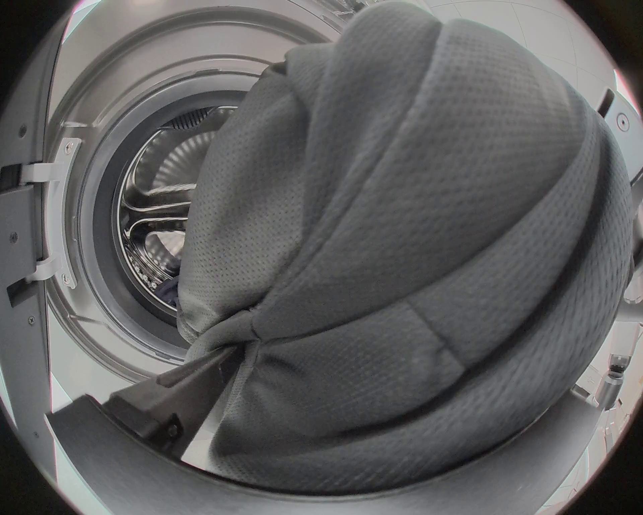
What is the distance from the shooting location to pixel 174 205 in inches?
12.16

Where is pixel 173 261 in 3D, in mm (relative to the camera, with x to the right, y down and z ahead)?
(-371, 12, 358)

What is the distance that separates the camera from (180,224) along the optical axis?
33.5 cm

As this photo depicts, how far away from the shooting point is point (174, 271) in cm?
36.4

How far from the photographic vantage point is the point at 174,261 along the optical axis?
0.357 m

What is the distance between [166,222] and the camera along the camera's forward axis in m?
0.316

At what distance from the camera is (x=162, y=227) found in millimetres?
316

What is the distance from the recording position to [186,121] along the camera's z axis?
121 millimetres

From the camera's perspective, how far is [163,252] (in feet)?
1.096

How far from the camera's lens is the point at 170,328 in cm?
16.7
